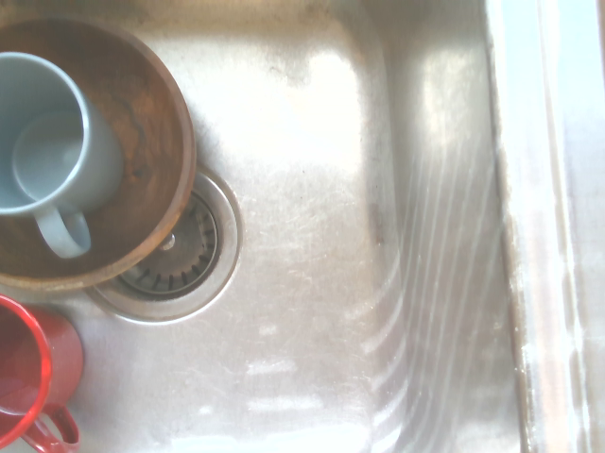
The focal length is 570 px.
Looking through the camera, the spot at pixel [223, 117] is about 0.393 m away.
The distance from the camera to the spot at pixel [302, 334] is 0.381 m.
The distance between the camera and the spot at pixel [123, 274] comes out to 0.383 m.
